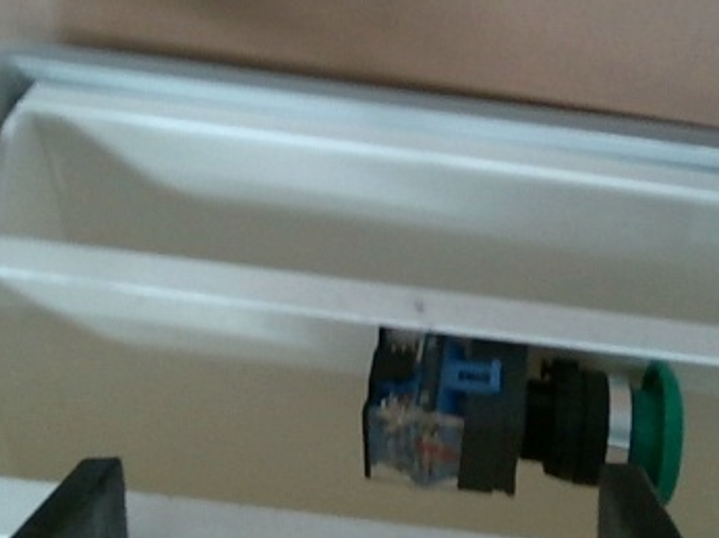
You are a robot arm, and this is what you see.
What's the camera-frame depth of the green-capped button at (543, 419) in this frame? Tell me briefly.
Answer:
Roughly 19.8 cm.
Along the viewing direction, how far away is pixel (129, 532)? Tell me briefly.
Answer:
16.0 cm or so.
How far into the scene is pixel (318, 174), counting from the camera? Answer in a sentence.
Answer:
Pixel (318, 174) sits about 26.4 cm away.
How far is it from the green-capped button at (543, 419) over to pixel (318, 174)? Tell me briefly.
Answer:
Roughly 11.1 cm.
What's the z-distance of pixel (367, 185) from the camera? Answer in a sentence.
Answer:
It's 26.4 cm away.
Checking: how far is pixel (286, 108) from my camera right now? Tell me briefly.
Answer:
Approximately 25.4 cm.
